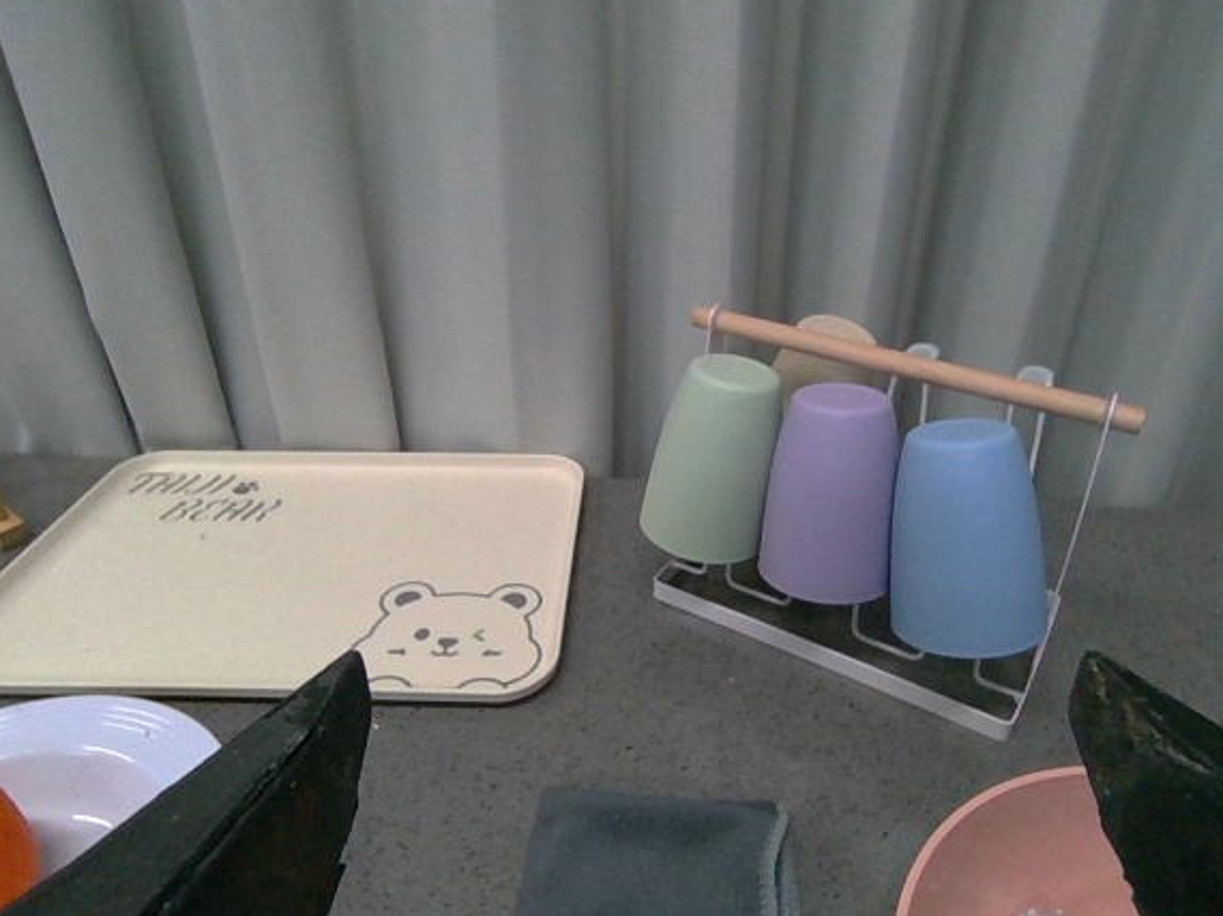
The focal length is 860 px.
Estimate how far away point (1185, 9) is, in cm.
53.7
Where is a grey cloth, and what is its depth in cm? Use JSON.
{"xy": [655, 882], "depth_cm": 37.6}
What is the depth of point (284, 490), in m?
0.674
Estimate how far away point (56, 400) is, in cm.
69.8
